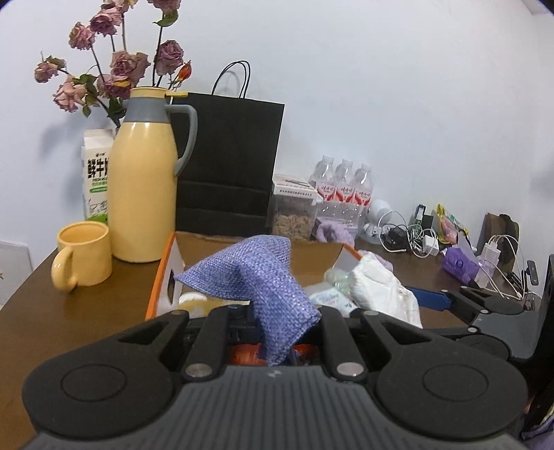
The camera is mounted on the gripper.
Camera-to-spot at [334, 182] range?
~711mm
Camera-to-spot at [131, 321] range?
~295mm
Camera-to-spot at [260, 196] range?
~593mm
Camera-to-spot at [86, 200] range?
~444mm
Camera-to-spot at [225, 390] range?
~51mm
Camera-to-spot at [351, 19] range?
~556mm
